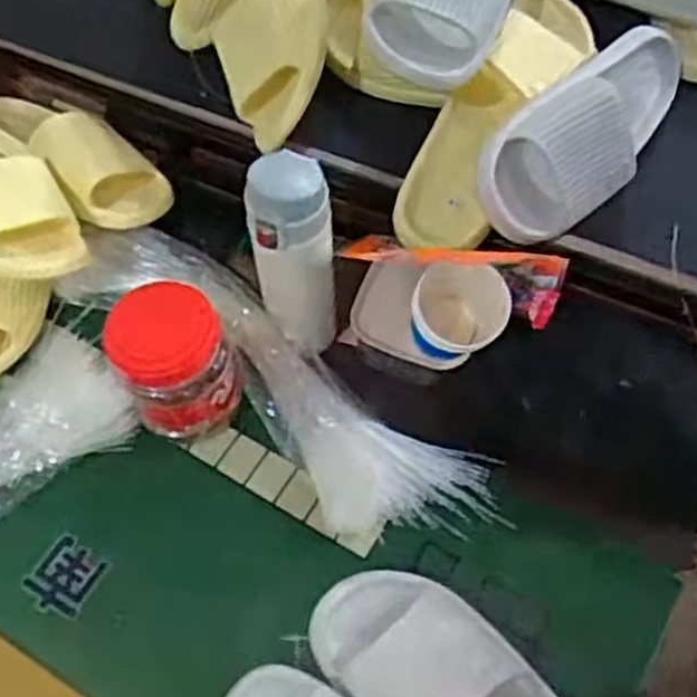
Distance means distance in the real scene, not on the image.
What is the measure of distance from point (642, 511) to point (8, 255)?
1.935 ft

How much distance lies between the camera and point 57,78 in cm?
89.7

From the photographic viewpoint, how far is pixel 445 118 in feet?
2.46

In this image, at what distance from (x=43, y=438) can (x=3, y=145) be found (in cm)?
32.8

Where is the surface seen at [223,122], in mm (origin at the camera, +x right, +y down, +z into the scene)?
(-121, -221, 832)

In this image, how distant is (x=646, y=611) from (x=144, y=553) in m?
0.42

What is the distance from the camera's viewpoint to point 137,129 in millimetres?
893

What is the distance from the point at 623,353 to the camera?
29.01 inches

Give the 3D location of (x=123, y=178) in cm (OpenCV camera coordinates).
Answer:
(-21.8, -16.5, 83.1)

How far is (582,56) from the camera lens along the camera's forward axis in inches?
29.04

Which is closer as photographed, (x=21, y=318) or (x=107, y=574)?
(x=107, y=574)

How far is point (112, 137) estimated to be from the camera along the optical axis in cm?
84.2

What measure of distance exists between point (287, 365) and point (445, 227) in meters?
0.18

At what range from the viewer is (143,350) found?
0.65m

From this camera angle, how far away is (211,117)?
842 millimetres

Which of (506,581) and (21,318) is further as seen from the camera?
(21,318)

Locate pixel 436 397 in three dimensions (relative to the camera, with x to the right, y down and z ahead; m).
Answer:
(0.076, 0.042, 0.735)

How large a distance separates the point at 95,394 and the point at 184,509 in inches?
5.07

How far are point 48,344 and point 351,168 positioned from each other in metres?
0.33

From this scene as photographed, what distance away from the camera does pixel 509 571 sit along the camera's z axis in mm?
706
